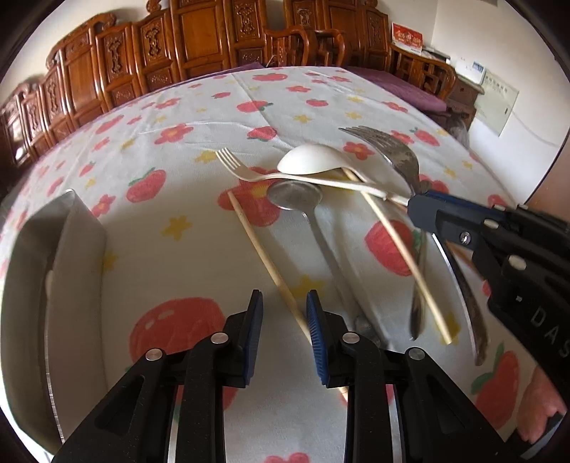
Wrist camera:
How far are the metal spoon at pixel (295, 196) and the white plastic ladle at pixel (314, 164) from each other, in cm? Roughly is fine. Close to 3 cm.
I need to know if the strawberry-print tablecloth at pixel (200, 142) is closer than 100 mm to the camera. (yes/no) No.
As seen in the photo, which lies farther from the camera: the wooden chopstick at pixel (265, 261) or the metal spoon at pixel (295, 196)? The metal spoon.
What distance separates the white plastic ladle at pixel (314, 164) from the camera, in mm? It's 169 mm away.
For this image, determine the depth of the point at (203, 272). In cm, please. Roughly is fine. Approximately 14 cm.
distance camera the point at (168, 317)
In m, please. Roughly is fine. The depth is 0.12 m.
